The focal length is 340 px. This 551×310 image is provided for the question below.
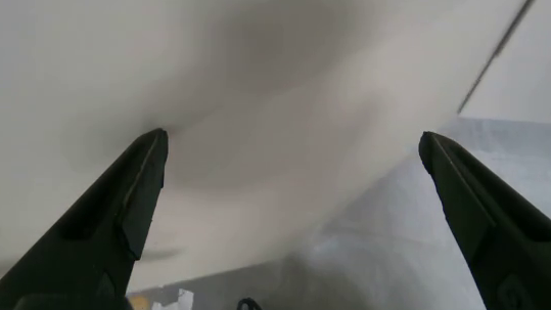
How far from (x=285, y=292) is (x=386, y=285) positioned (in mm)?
200

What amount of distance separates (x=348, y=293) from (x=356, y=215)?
5.91 inches

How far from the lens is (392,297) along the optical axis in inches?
24.73

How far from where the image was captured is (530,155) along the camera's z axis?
0.608 metres

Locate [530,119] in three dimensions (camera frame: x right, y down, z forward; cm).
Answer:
(39.7, -5.6, 52.2)

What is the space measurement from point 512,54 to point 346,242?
445 mm

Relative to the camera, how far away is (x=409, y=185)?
0.667 meters

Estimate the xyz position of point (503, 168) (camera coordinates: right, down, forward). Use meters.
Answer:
(0.421, 0.024, 0.620)

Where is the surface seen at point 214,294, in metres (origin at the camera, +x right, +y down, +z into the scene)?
(-0.131, 0.297, 0.718)

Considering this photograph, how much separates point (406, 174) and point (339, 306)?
0.950 feet

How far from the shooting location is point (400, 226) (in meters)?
0.654

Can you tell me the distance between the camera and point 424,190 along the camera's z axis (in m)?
0.655

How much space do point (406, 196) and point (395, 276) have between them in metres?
0.153

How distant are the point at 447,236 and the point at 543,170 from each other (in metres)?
0.203

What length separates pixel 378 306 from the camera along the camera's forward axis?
631 mm

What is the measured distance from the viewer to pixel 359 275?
65.5 cm

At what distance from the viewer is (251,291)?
0.715 m

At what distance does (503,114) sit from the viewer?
1.691ft
